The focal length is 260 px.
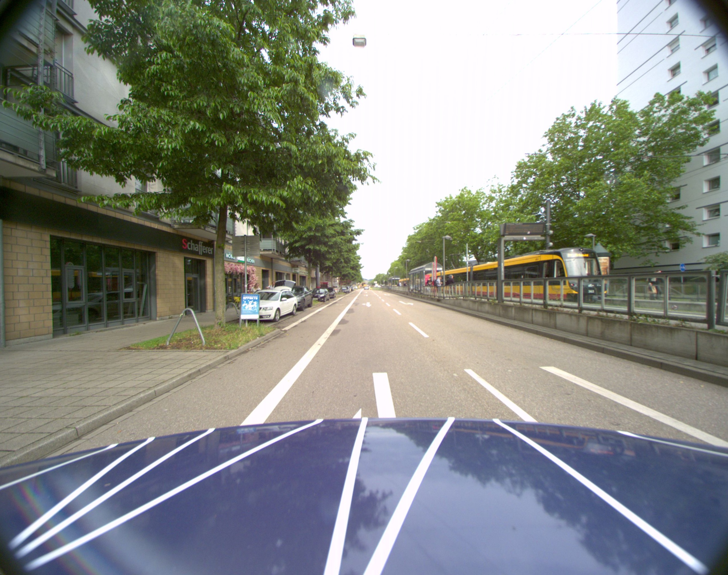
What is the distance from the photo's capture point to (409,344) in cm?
725

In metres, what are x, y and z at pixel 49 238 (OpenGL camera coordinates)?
(-8.98, 1.47, -7.26)

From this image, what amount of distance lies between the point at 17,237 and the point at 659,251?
44621mm

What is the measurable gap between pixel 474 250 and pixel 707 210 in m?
23.2

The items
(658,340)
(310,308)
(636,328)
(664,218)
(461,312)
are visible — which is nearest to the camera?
(658,340)

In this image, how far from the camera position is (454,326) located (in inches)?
381

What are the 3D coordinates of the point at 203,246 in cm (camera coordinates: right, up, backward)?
(-886, 243, -1402)

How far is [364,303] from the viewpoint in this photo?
24.2 m

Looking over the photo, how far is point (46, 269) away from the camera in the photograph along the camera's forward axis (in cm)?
717

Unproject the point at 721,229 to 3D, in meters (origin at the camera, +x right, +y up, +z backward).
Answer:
(34.42, 5.85, -24.73)

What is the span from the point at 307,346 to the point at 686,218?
40.3m

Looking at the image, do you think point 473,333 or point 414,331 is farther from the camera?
point 414,331

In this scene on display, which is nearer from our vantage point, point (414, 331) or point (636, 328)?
point (636, 328)

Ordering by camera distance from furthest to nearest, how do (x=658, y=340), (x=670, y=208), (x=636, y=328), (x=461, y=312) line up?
(x=670, y=208), (x=461, y=312), (x=636, y=328), (x=658, y=340)

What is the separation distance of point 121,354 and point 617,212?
3548 cm

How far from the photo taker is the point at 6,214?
20.7ft

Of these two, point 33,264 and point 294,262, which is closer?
point 33,264

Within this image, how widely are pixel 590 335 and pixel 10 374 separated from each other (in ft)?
39.5

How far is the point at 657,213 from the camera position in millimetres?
24659

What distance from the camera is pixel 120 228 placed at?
9.23 meters

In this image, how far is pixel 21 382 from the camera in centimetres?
450

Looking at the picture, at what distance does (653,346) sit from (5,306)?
1434 cm

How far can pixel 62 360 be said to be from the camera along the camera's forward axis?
18.8 feet
